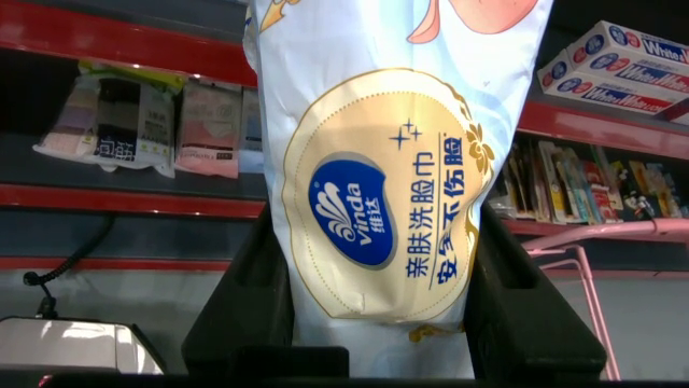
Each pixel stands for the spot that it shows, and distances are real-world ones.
line length the spot at pixel (47, 239) to the spot at pixel (630, 319): 202.5cm
the spot at pixel (129, 218) z-depth: 95.9cm
deeper of the spot at pixel (1, 161) and the spot at pixel (630, 319): the spot at pixel (630, 319)
the spot at pixel (69, 283) distance from viewpoint: 94.8cm
camera range gap the spot at pixel (136, 263) over the spot at pixel (12, 176): 35.7cm
range the spot at pixel (1, 161) to the spot at pixel (12, 176): 3.3cm
